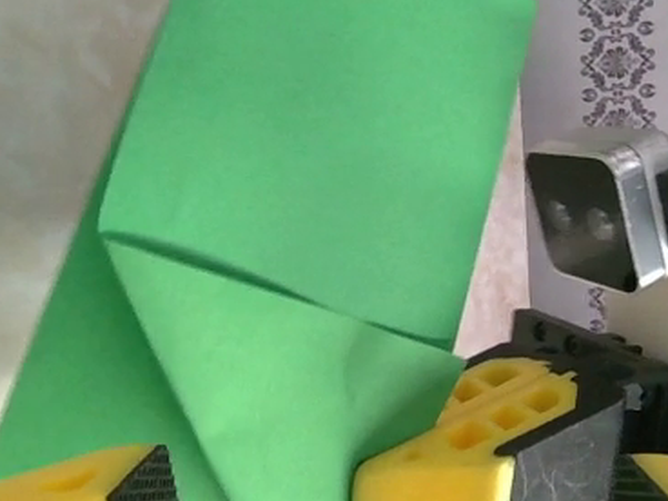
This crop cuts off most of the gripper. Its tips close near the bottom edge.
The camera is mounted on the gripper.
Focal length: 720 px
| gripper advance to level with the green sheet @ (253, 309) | 2.5 in |
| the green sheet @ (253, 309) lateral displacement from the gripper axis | 1.2 in left |
